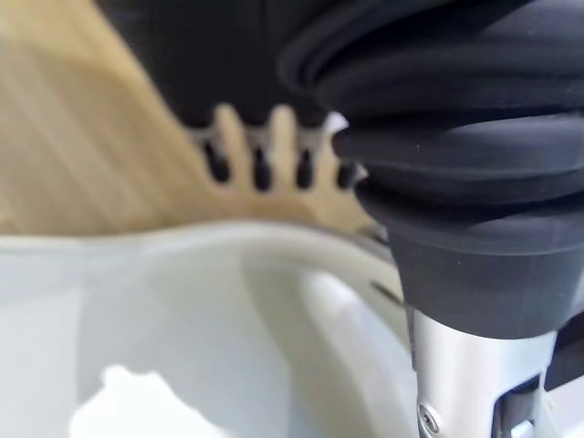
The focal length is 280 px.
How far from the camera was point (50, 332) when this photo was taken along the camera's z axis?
8.07 inches

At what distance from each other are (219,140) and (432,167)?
12.7cm

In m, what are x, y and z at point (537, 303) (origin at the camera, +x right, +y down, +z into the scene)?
(0.065, 0.019, 0.078)

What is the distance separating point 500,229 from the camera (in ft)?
0.205

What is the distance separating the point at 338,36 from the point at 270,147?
0.373 ft

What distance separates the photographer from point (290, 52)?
0.218ft

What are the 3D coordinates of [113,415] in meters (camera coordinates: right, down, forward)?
(-0.127, 0.124, 0.196)

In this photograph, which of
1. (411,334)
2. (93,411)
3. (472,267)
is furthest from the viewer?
(93,411)

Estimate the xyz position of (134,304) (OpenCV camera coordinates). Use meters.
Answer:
(-0.129, 0.054, 0.225)

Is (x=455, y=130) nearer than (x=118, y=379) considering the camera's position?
Yes

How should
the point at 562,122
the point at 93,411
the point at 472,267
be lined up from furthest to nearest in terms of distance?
the point at 93,411, the point at 472,267, the point at 562,122

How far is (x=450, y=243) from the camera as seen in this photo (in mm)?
68

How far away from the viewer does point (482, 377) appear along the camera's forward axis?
9.4 centimetres

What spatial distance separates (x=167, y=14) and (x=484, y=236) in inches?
4.13

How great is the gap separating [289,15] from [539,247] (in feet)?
0.243

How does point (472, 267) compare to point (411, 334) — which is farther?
point (411, 334)

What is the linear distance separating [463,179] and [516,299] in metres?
0.041

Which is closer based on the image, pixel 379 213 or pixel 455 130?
pixel 455 130

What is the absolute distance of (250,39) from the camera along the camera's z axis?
0.304 ft

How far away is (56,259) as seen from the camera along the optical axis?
0.224m

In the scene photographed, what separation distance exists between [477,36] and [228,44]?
0.077 m

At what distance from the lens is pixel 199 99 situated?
121 millimetres

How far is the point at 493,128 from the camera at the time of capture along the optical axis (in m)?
0.054
